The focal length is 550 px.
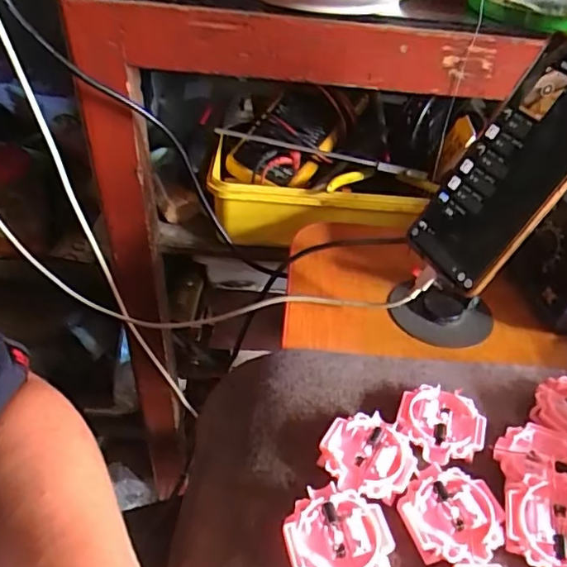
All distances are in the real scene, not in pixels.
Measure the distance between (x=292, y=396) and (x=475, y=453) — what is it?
118 mm

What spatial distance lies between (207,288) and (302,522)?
589 millimetres

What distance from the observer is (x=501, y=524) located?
0.931 feet

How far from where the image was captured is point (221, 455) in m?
0.35

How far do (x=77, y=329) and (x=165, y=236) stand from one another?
432mm

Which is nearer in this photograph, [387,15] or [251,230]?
[387,15]

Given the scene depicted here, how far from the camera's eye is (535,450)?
32.0 cm

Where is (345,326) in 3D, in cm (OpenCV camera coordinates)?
(4.9, 3.4, 42.2)

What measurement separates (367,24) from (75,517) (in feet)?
1.27

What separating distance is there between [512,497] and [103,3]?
439 millimetres

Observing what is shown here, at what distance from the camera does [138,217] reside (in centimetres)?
54.3

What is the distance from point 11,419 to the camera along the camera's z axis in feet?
1.02

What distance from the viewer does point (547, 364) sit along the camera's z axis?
15.81 inches

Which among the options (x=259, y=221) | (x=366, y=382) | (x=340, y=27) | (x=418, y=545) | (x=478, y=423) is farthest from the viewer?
(x=259, y=221)

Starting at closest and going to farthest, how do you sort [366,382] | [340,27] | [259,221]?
1. [366,382]
2. [340,27]
3. [259,221]

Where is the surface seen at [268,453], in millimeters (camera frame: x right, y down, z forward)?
(-9, 101, 323)

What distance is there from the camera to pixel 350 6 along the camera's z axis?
40.8 centimetres

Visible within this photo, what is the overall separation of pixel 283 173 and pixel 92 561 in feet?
1.42

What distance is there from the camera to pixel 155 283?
0.59 metres

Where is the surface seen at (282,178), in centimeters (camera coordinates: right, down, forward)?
(-0.1, -11.4, 59.4)

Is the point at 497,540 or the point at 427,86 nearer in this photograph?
the point at 497,540

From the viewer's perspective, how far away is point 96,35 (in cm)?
43.8

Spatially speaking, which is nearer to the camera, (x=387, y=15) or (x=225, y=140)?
(x=387, y=15)
